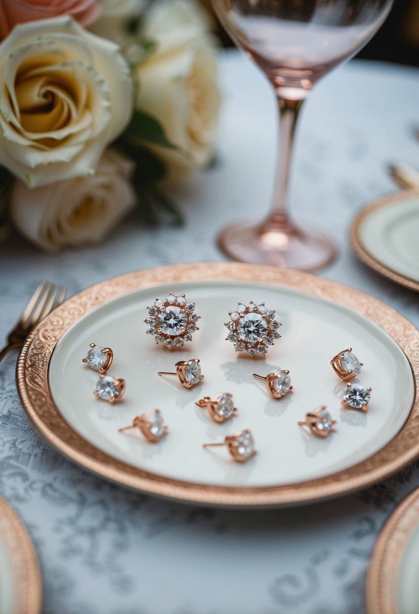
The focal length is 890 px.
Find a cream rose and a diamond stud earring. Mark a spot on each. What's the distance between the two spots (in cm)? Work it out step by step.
Cream rose: pixel (75, 205), depth ≈ 48.2 cm
Diamond stud earring: pixel (252, 328), depth ≈ 38.9 cm
Gap across the image ≈ 11.2 cm
Depth gap = 48.2 − 38.9 = 9.3 cm
Straight-line distance = √(gap across the image² + depth gap²) = √(11.2² + 9.3²) = 14.6 cm
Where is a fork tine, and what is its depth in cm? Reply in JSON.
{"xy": [39, 307], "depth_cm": 43.0}
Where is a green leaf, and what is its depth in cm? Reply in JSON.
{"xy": [147, 131], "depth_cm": 49.9}
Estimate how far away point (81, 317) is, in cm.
40.0
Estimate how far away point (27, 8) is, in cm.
44.7
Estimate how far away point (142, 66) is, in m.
0.522
